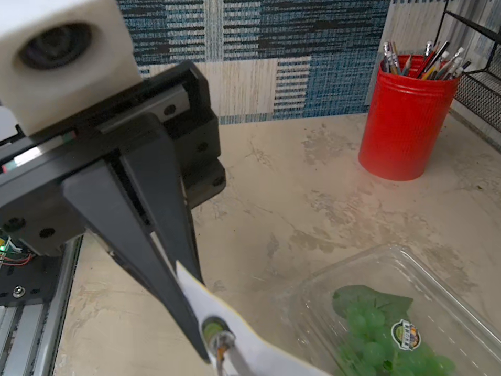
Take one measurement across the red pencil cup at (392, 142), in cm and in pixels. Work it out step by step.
Physical size ≈ 15.1 cm
Edge pixels: (379, 177), (418, 79)
Size in pixels = √((418 − 379)² + (177 − 79)²) = 105 px
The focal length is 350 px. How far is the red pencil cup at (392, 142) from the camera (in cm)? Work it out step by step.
Distance from the camera = focal length × physical size ÷ size in pixels = 350 × 15.1 ÷ 105 = 50.3 cm
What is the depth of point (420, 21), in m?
0.701
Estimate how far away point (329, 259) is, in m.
0.460
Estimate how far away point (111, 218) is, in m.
0.138
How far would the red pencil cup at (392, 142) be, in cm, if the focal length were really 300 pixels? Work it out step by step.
Distance from the camera = focal length × physical size ÷ size in pixels = 300 × 15.1 ÷ 105 = 43.1 cm
